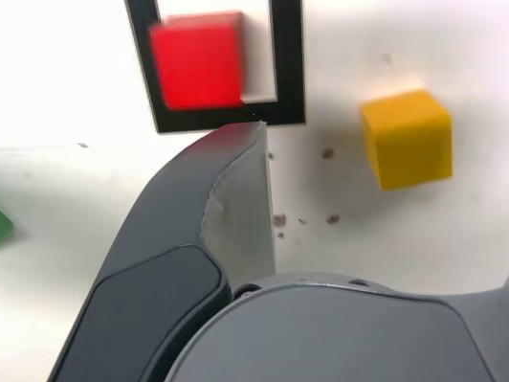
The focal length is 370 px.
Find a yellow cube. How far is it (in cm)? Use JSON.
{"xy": [406, 138], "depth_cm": 19.7}
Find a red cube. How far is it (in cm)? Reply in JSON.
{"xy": [197, 60], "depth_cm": 17.9}
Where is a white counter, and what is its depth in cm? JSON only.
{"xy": [456, 17], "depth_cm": 20.4}
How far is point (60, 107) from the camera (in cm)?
23.8
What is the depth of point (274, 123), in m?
0.240
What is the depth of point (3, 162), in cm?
26.0
